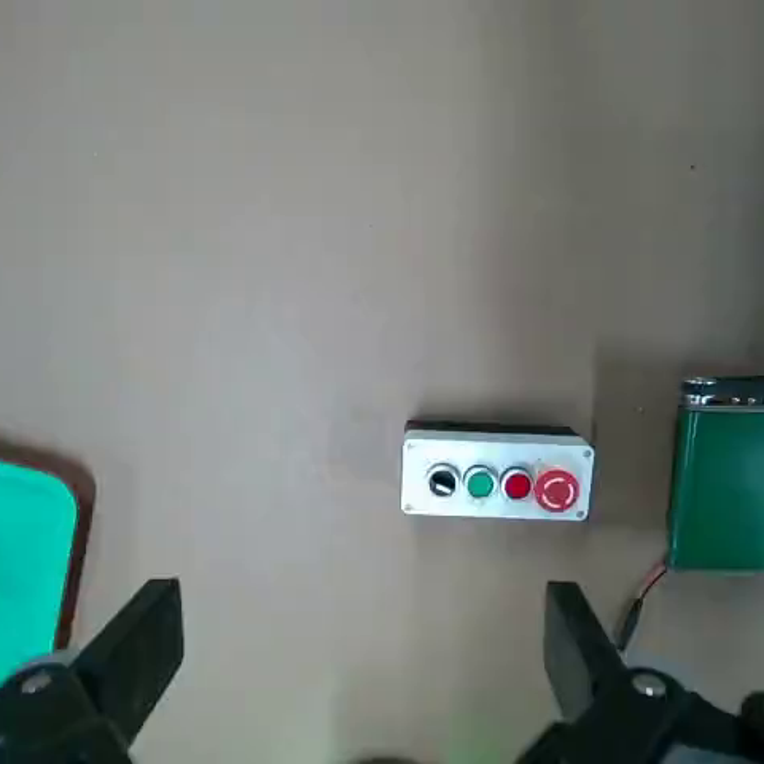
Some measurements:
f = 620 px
Input: By how much should the gripper move forward to bring its tips level with the small red button seen at (x=559, y=489) (metres)?
Output: 0.378 metres
Input: Is the small red button seen at (x=559, y=489) positioned to the left or right of the gripper in this frame?
Output: right
Input: Does the control box seen at (x=463, y=470) sit on the left-hand side of the gripper in this picture?
Output: no
Input: How far to go forward till I'm level with the control box seen at (x=463, y=470) (metres)?
Output: 0.391 metres
